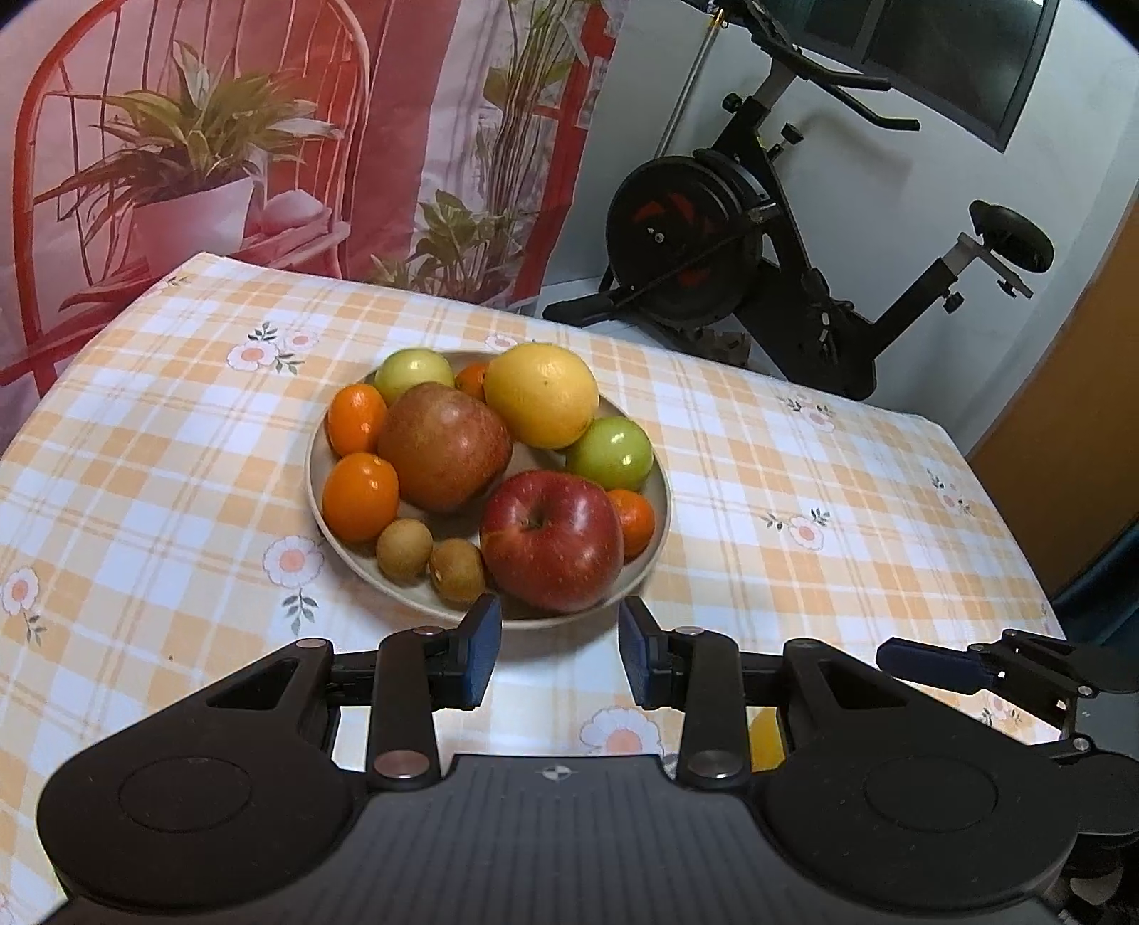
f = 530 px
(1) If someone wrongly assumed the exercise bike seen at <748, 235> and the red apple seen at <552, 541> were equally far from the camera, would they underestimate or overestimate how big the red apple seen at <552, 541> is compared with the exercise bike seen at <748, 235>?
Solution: overestimate
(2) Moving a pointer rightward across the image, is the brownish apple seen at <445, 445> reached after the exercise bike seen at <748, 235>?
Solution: no
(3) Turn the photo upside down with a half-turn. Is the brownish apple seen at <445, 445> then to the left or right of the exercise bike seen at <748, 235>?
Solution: right
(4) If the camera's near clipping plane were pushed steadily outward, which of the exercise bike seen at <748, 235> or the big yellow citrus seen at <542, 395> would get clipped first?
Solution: the big yellow citrus
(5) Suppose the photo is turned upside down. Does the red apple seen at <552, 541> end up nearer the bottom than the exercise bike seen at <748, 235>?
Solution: no
